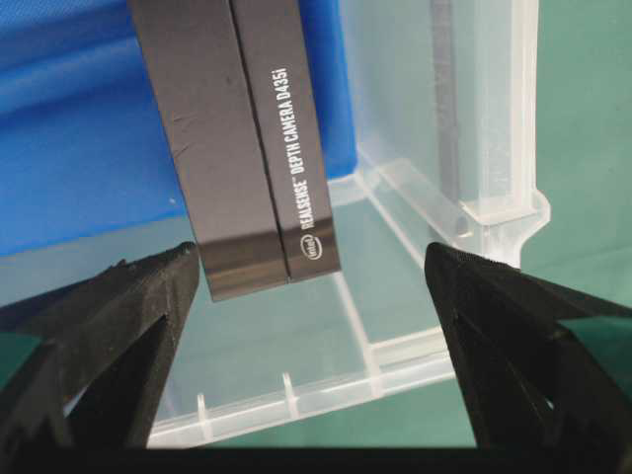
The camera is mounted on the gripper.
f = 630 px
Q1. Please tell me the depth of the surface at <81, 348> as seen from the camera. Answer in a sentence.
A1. Its depth is about 109 millimeters.

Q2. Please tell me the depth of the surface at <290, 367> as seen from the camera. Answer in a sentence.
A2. Its depth is about 228 millimeters.

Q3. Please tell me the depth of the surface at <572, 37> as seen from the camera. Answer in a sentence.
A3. Its depth is about 354 millimeters.

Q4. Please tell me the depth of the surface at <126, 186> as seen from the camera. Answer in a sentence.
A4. Its depth is about 311 millimeters.

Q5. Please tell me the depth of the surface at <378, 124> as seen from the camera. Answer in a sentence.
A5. Its depth is about 307 millimeters.

